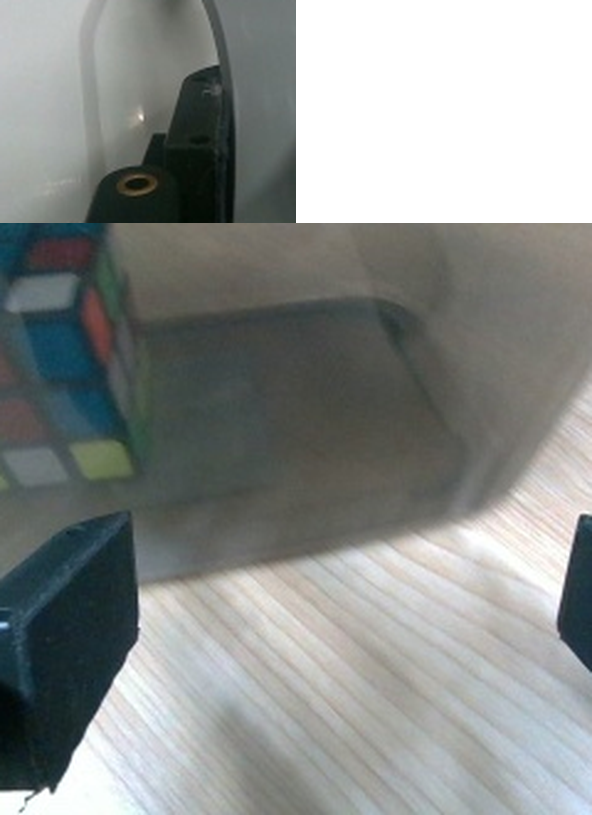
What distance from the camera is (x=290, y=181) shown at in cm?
8.3

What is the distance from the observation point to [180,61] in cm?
14.8

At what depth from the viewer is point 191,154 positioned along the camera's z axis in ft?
0.248

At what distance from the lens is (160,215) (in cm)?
6.6
